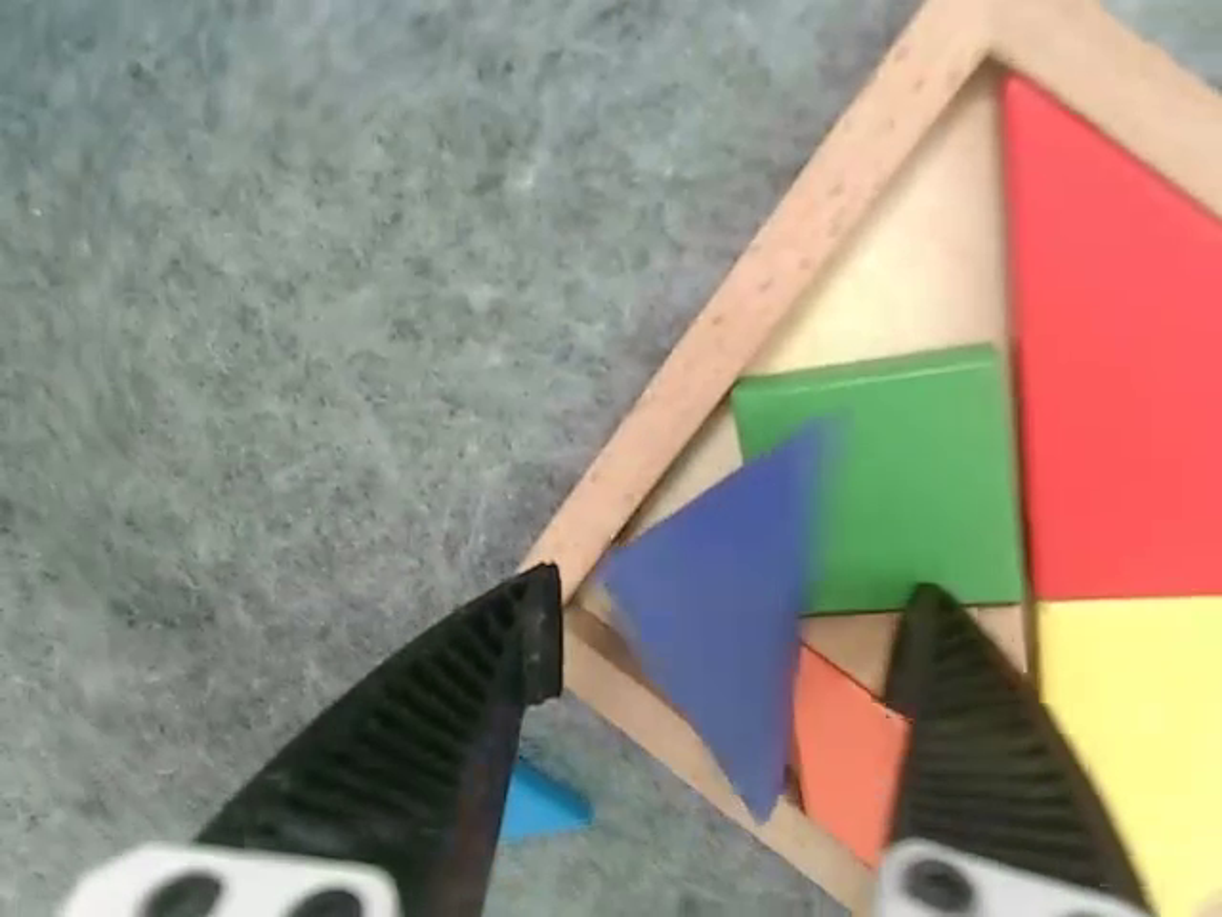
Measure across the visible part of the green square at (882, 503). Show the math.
Actual span: about 3.8 cm
Edge pixels: (865, 361), (896, 608)
Apparent span = sqrt((896 - 865)^2 + (608 - 361)^2) = 249 px
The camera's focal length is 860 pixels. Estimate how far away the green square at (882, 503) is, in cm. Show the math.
Distance from the camera = focal length * actual span / apparent span = 860 * 3.8 / 249 = 13.1 cm
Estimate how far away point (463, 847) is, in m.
0.087
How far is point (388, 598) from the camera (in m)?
0.172
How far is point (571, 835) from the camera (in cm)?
17.7
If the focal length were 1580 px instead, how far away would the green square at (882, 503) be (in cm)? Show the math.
Distance from the camera = focal length * actual span / apparent span = 1580 * 3.8 / 249 = 24.1 cm
